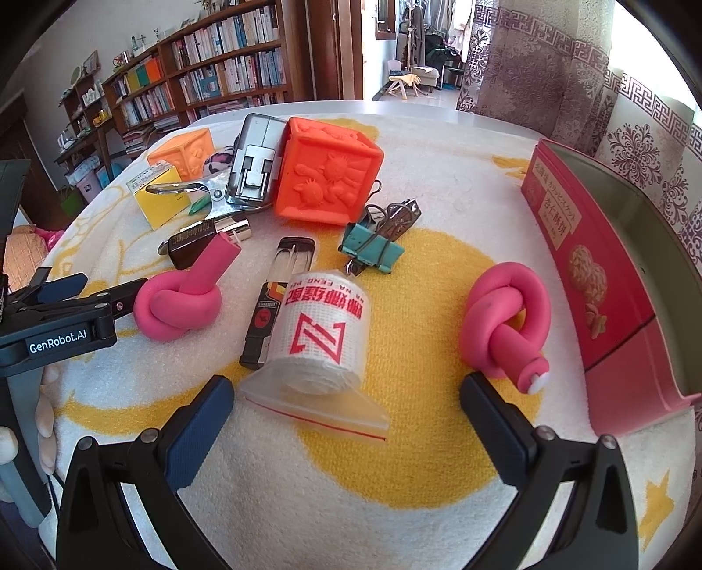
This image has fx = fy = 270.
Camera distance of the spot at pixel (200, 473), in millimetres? 87 millimetres or so.
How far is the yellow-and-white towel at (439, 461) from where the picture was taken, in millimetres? Looks like 91 millimetres.
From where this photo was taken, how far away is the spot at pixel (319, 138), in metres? Somewhere near 0.124 metres.
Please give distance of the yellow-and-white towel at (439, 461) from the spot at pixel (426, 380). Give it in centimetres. Looks like 3.7 centimetres.
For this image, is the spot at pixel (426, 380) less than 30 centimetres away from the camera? Yes.
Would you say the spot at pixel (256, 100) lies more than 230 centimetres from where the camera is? No.
